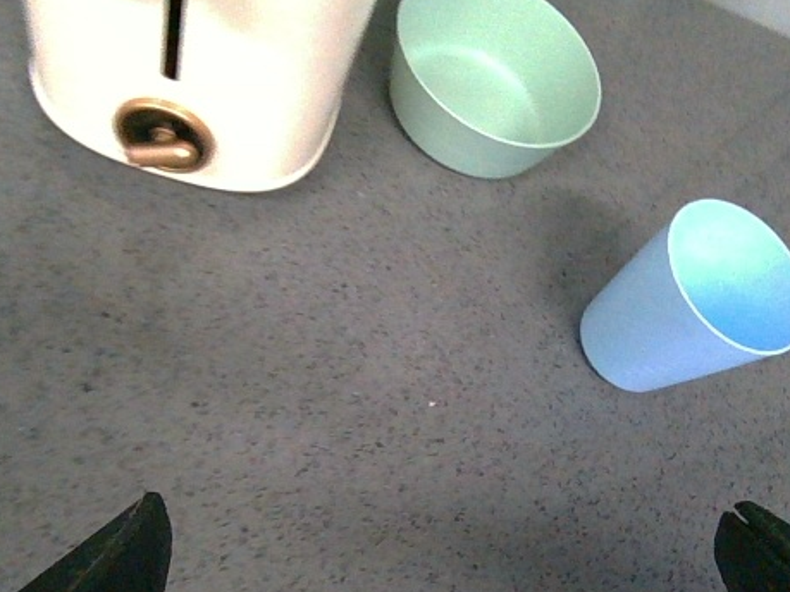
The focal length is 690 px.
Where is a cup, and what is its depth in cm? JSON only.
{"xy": [711, 298], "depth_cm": 34.6}
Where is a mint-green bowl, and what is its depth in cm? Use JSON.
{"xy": [493, 88], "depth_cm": 41.6}
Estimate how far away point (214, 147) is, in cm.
27.6
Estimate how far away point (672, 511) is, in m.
0.343
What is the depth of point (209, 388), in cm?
28.9
